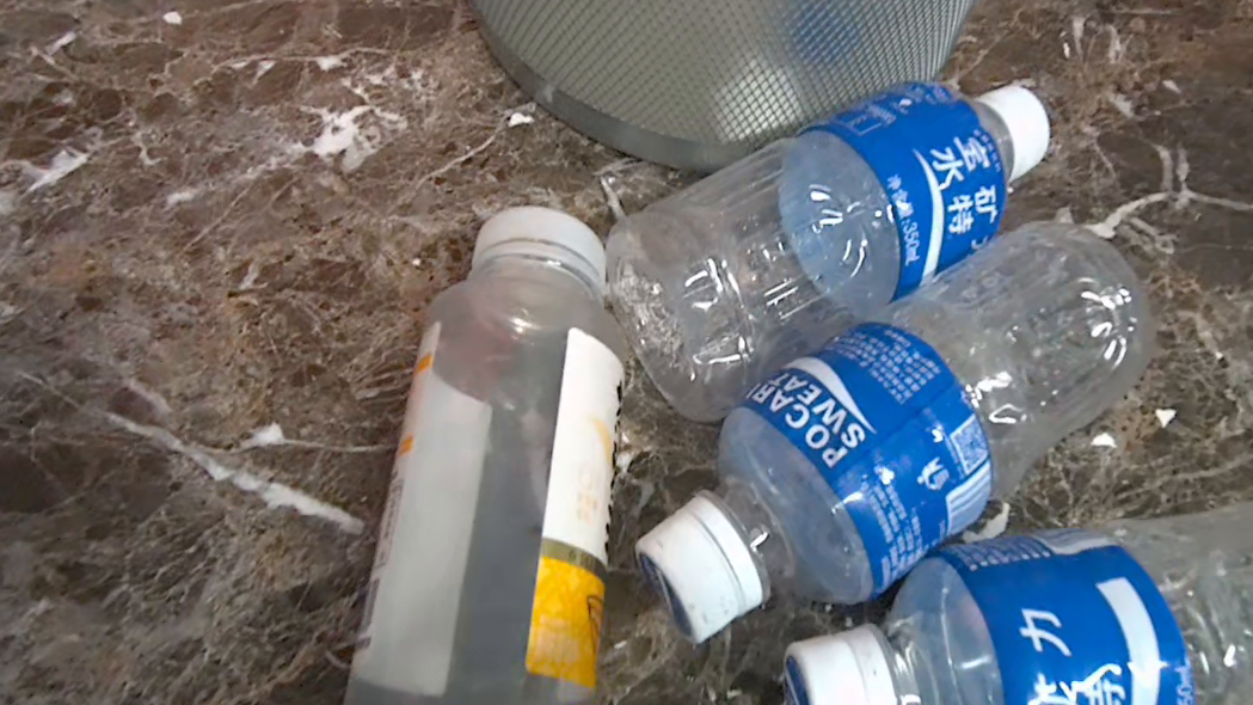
Operator: The white-capped bottle near (871,449) length? In millimeters, please. Spell it out.
Robot: One hundred sixty-one millimetres.
Operator: What width must the gripper clear to close on the white-capped bottle near (871,449)? In millimeters, please. Spell it out.
Robot: Fifty-eight millimetres.
